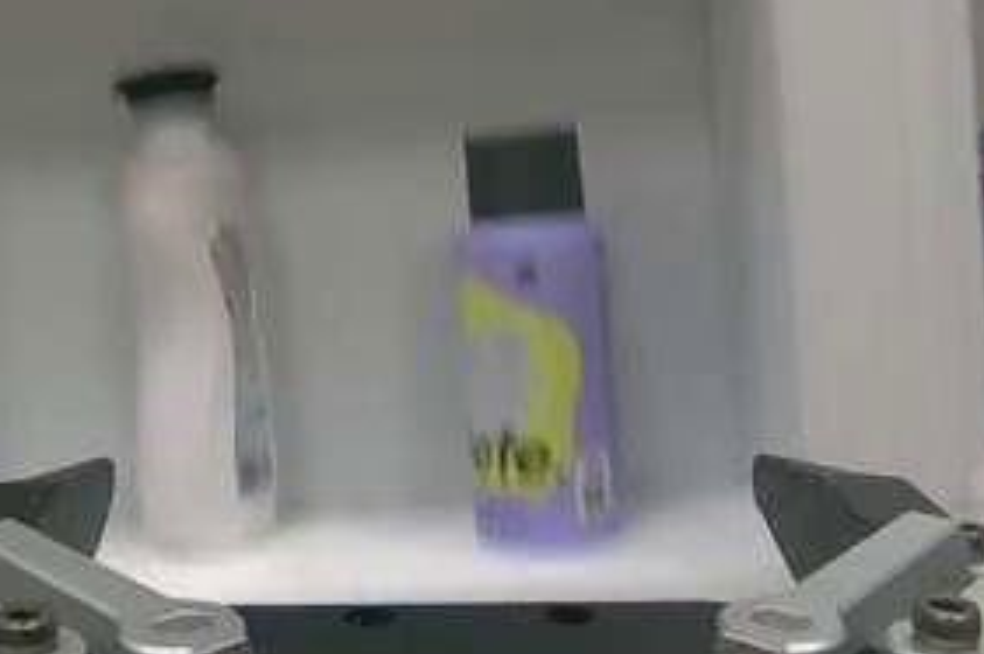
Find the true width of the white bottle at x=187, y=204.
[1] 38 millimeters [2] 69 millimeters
1

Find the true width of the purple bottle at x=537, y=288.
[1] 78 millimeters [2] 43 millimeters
2

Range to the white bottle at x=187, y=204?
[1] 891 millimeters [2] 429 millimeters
2

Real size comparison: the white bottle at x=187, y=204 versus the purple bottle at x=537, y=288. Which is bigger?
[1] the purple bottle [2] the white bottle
2

